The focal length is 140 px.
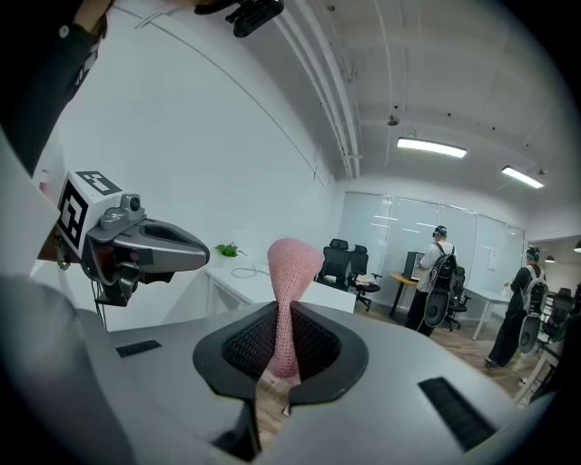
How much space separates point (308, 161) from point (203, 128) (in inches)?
58.57

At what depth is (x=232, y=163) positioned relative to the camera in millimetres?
897

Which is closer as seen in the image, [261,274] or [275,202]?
[261,274]

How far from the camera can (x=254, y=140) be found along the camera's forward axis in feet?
3.30

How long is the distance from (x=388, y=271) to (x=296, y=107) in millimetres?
3377

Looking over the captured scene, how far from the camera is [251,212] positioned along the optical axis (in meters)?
1.14

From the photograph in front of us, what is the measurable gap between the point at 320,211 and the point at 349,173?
122.3cm

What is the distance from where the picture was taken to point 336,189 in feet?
10.35

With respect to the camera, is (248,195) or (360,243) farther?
(360,243)

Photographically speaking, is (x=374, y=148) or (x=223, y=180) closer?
(x=223, y=180)

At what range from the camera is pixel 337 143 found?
287.8 cm

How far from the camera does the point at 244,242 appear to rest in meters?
1.14

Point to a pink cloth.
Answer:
(288,263)

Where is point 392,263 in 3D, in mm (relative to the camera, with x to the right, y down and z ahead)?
(2209, 620, 2520)

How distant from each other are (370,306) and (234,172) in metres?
3.16

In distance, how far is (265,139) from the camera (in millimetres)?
1104

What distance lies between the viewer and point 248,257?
1.20 m

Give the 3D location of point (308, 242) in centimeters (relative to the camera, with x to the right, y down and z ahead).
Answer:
(30.6, 13.3, 227.6)
